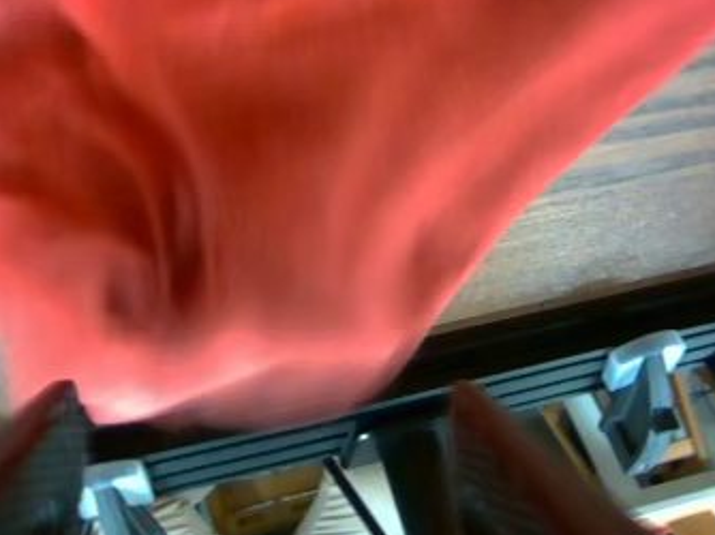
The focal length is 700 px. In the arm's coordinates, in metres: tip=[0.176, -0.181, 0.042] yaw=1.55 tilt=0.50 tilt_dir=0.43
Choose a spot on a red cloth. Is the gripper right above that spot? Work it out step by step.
Red cloth: pixel (219, 31)
Spot straight below the gripper: (198, 116)
Error right in the picture ≈ 0.005 m
Error up in the picture ≈ 0.018 m
Picture right, in the arm's axes = (cos(yaw), sin(yaw)) = (cos(1.55), sin(1.55)) = (0.021, 1.000)
Picture up, in the arm's axes = (-sin(yaw), cos(yaw)) = (-1.000, 0.021)
Move = error right · picture right + error up · picture up = 0.005 · (0.021, 1.000) + 0.018 · (-1.000, 0.021) = (-0.018, 0.005) m
Target = tip + move = (0.176, -0.181) + (-0.018, 0.005) = (0.158, -0.176) m
Distance to move = √((-0.018)² + 0.005²) = 0.019 m
Lined up (within 0.02 m)? 0.019 < 0.02, so yes
